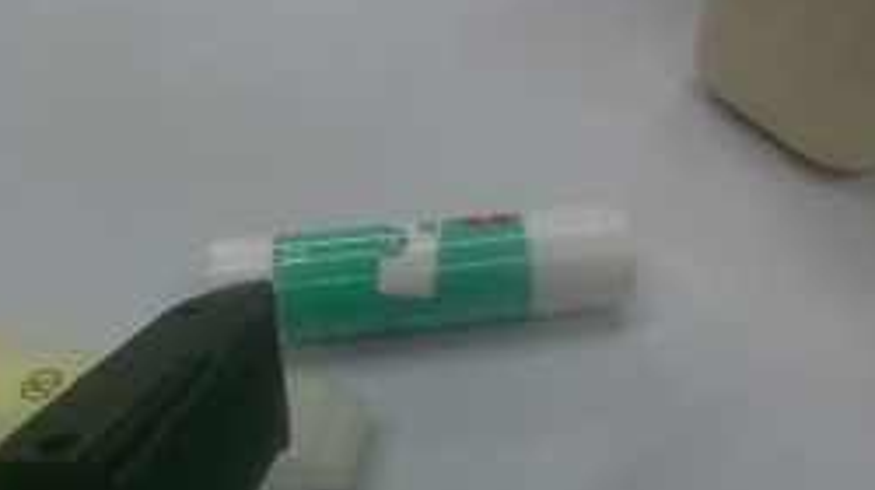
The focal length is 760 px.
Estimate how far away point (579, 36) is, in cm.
29.2
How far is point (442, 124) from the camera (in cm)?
24.7
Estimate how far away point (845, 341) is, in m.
0.20
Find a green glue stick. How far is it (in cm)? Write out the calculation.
Location: (432, 274)
Opposite edges: (419, 223), (429, 328)
Size in pixels = √((429 - 419)² + (328 - 223)²) = 105 px
True size ≈ 2.4 cm
Depth = focal length · true size / size in pixels = 760 · 2.4 / 105 = 17.4 cm
